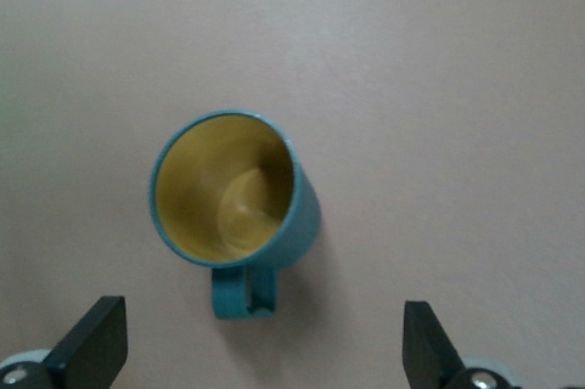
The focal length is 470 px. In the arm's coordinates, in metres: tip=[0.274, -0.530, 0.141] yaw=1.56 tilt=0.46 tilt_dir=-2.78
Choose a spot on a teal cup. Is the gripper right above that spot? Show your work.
Teal cup: pixel (234, 203)
Going straight down, the gripper lands at: (322, 320)
Offset right in the picture ~ -0.060 m
Offset up in the picture ~ 0.079 m
Picture right, in the arm's axes = (cos(yaw), sin(yaw)) = (cos(1.56), sin(1.56)) = (0.011, 1.000)
Picture up, in the arm's axes = (-sin(yaw), cos(yaw)) = (-1.000, 0.011)
Move = offset right * picture right + offset up * picture up = -0.060 * (0.011, 1.000) + 0.079 * (-1.000, 0.011) = (-0.080, -0.059) m
Goal = tip + move = (0.274, -0.530) + (-0.080, -0.059) = (0.194, -0.589) m
Distance to move = sqrt((-0.080)**2 + (-0.059)**2) = 0.099 m
Lined up (within 0.02 m)? 0.099 >= 0.02, so no
